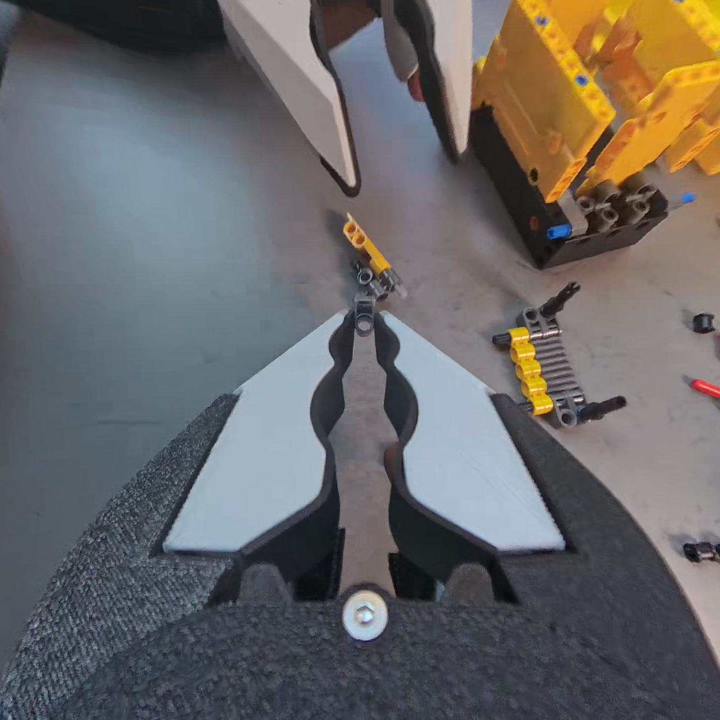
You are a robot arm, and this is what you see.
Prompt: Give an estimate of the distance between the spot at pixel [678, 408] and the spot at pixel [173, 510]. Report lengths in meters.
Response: about 0.207 m

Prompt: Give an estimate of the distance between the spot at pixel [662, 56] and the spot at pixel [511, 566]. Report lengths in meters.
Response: about 0.220 m

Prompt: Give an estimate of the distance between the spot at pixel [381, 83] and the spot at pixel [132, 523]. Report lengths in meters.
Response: about 0.255 m

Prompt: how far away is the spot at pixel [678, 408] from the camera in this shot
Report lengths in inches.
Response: about 7.1 in

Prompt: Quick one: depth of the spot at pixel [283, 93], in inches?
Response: about 4.7 in

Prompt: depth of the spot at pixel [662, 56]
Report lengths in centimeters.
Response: about 16.7 cm

